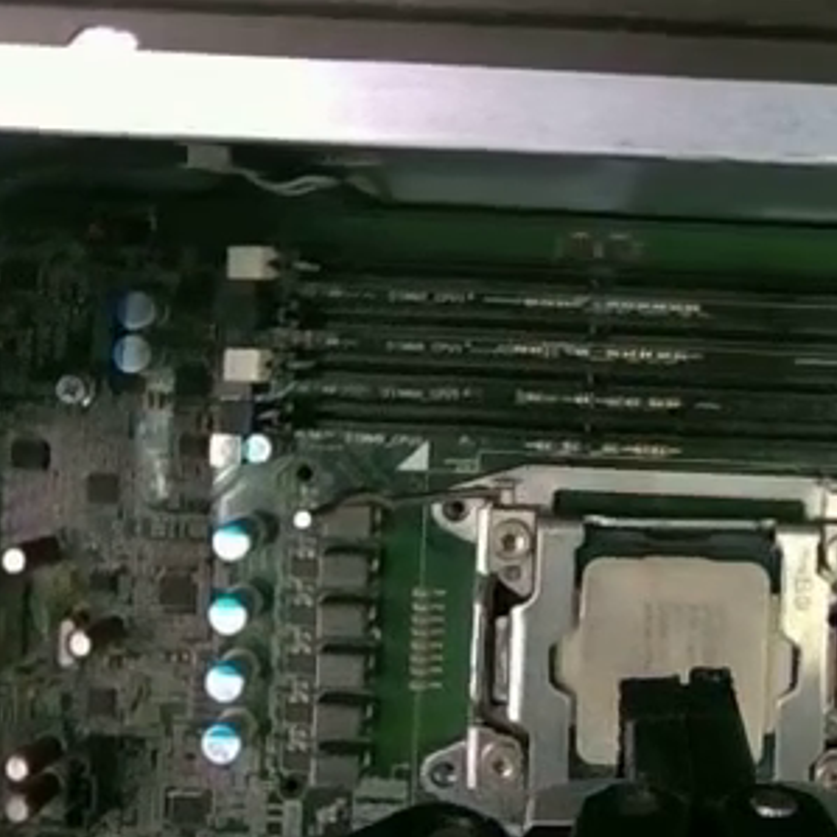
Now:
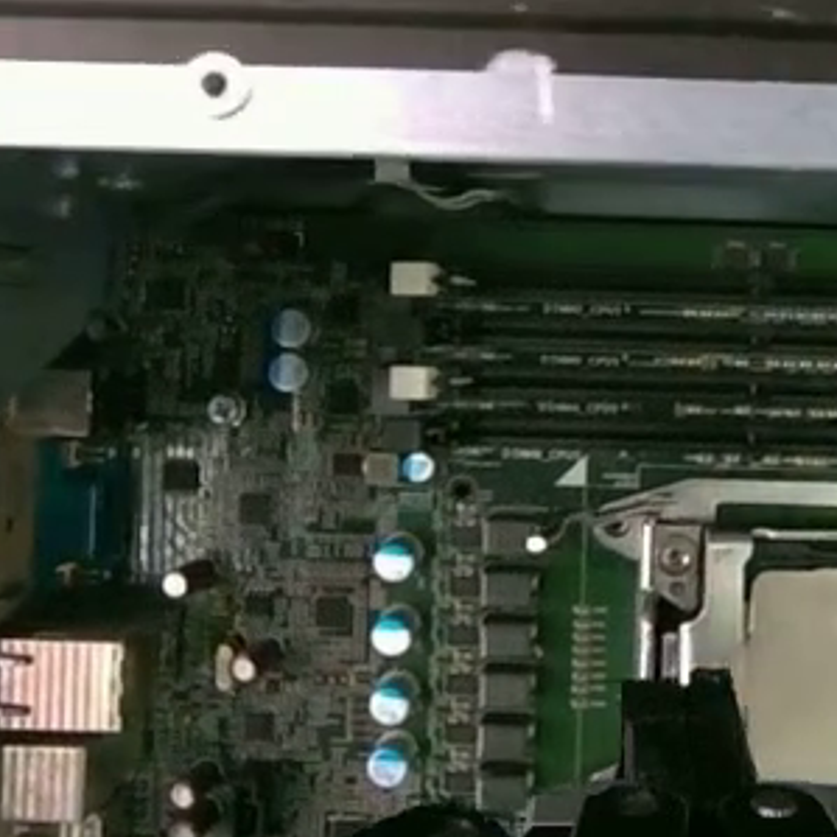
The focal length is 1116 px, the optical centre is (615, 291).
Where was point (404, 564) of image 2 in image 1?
[240, 543]
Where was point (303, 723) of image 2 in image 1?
[146, 700]
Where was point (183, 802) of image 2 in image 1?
[17, 774]
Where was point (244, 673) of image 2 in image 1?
[81, 648]
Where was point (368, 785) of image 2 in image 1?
[204, 761]
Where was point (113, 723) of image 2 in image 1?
out of view
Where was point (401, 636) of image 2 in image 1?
[237, 615]
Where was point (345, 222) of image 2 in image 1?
[198, 207]
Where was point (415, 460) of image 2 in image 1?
[254, 442]
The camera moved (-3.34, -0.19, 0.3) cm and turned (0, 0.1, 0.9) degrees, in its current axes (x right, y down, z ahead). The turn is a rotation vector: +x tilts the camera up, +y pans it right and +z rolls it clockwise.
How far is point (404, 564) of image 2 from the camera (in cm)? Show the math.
Match in image 1: (240, 543)
Lens distortion: small
Corrected for the turn = (240, 543) rotated by (0, -0.1, -0.9) degrees = (242, 549)
Shift in x = 242 - 404 = -162 px
Pixels from centre = 242 - 615 = -373 px
Depth = (focal length · move right - pixels from centre · move ahead) / shift = (1116 · (-3.34) - (-373) · 0.3) / (-162) = (-3727.44 - (-111.9)) / (-162) = -3615.54 / (-162) = 22.3 cm
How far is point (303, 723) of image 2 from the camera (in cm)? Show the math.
Match in image 1: (146, 700)
Lens distortion: small
Corrected for the turn = (146, 700) rotated by (0, -0.1, -0.9) degrees = (150, 708)
Shift in x = 150 - 303 = -153 px
Pixels from centre = 150 - 615 = -465 px
Depth = (focal length · move right - pixels from centre · move ahead) / shift = (1116 · (-3.34) - (-465) · 0.3) / (-153) = (-3727.44 - (-139.5)) / (-153) = -3587.94 / (-153) = 23.5 cm
